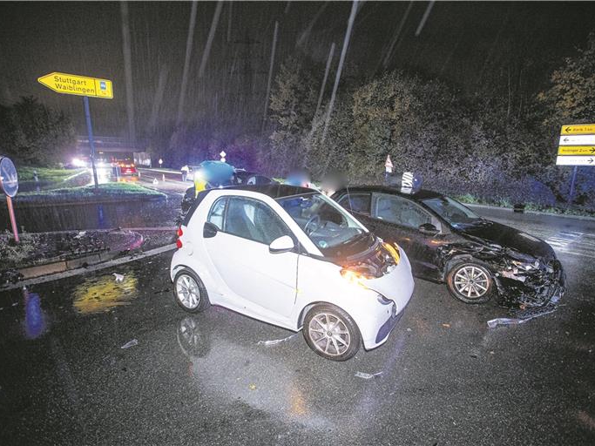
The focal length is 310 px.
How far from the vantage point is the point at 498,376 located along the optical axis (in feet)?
10.3

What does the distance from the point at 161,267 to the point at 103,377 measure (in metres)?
3.27

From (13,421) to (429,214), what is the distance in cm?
555

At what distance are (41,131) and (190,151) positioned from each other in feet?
79.6

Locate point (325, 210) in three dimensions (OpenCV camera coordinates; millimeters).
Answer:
(411, -185, 4485)

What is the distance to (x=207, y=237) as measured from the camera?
13.7 ft

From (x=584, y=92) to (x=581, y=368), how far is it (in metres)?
16.8

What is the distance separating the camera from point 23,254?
6.51 metres

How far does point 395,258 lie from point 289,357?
5.92ft

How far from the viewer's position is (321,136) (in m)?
28.3

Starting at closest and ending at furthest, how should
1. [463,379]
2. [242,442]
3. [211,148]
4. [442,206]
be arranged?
1. [242,442]
2. [463,379]
3. [442,206]
4. [211,148]

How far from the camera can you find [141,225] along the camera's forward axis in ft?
33.7

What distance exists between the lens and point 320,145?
28427 mm

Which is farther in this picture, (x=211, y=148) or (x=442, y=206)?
(x=211, y=148)

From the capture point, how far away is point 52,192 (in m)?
17.6

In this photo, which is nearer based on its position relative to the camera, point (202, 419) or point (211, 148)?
point (202, 419)

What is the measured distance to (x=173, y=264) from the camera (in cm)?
462

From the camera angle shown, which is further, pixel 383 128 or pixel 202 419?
pixel 383 128

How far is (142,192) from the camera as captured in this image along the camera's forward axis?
1867 cm

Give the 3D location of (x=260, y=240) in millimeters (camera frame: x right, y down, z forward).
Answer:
(-447, 215, 3807)

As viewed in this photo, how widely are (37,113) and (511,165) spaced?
6396 centimetres

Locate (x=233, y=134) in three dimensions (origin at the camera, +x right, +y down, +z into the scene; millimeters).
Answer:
(-9634, -13376, 47512)

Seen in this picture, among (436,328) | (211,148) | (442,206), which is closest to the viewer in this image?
(436,328)
